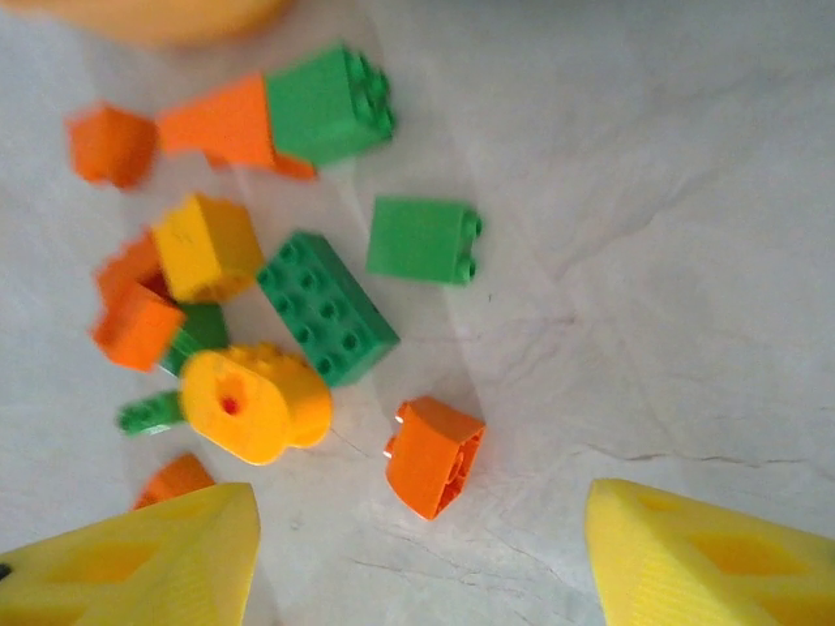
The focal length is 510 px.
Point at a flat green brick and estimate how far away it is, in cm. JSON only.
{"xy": [326, 307], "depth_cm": 21.0}
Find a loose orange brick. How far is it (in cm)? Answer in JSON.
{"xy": [433, 455], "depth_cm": 18.1}
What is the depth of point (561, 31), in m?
0.187
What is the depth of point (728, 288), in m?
0.167
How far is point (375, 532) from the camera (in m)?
0.226
